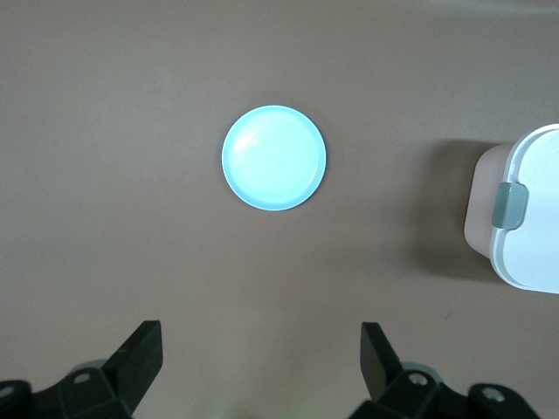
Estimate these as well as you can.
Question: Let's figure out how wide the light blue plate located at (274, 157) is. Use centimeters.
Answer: 18.8 centimeters

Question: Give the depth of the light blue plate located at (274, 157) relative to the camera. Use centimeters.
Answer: 61.5 centimeters

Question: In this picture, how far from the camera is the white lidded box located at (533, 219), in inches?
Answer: 18.5 inches

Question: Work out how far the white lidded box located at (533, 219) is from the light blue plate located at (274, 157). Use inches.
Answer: 16.1 inches

